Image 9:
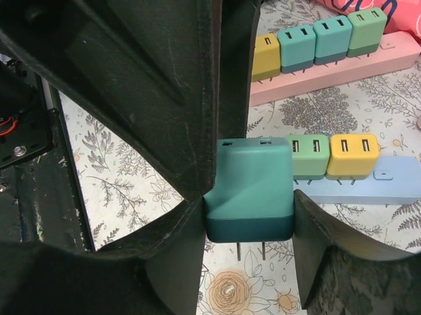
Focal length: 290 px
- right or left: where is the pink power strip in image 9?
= right
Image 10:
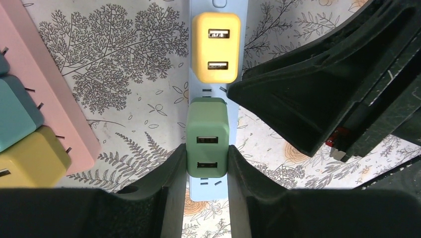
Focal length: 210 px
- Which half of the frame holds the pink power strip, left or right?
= left
